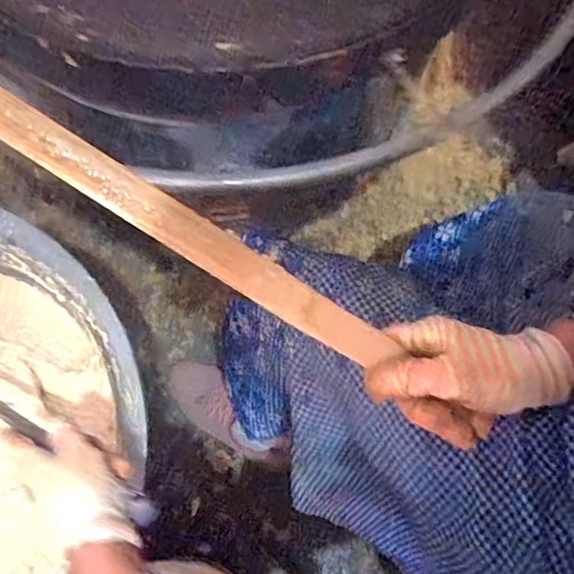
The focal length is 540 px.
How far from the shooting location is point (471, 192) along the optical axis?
1101 mm

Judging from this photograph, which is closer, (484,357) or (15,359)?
(484,357)

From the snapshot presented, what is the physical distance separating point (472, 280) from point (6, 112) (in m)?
0.547

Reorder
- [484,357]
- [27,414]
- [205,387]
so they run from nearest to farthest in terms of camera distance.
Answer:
[484,357] → [27,414] → [205,387]

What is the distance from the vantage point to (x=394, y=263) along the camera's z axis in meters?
1.026

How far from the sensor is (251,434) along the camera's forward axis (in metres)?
0.643

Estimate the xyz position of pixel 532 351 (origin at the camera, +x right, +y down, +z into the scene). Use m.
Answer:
(0.165, 0.048, 0.384)

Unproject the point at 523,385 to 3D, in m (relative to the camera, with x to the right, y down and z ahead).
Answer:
(0.154, 0.069, 0.369)

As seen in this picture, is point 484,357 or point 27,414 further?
point 27,414

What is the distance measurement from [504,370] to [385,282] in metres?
0.147

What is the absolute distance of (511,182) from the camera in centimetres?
111.4

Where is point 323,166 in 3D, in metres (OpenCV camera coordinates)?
(0.027, -0.098, 0.490)

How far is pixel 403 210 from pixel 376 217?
5.3cm

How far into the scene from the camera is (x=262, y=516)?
0.862 meters

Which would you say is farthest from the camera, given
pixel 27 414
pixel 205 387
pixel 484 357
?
pixel 205 387

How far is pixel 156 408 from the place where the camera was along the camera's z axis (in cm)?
88.8

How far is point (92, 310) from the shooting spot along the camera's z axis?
537 millimetres

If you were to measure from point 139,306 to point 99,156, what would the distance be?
24.57 inches

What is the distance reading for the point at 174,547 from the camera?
79.5cm

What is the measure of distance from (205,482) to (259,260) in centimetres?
62.4

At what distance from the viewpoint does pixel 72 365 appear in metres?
0.596

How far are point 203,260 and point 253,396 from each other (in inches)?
11.41
